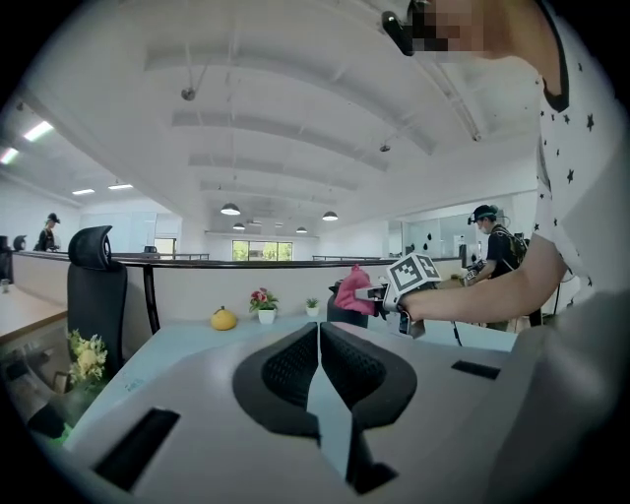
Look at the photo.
Q: Can you tell how far the cloth at pixel (352,291) is from the camera? Use cm. Tell me briefly.
A: Looks like 39 centimeters.
Q: Which is closest to the camera between the kettle at pixel (341,307) and the surface at (184,200)? Tell me briefly.
A: The kettle at pixel (341,307) is closer.
Q: In this image, which is closer: the surface at (446,238) or the surface at (275,223)? Tell me briefly.
A: Looks like the surface at (446,238).
Q: Along the viewing direction, how far away is the surface at (388,120)? Use cm. Tell me briefly.
A: Close to 203 centimeters.
Q: Which of these is closer to the viewer: the surface at (438,215) or the surface at (412,194)? Tell me briefly.
A: The surface at (412,194) is closer.
